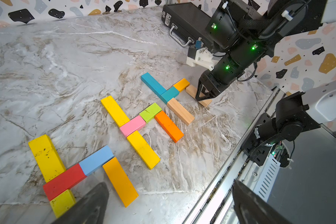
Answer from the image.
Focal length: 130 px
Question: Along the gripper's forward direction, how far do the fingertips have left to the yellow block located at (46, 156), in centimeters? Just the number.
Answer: 12.1

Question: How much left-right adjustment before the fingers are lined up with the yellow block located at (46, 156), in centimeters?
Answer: left 23.9

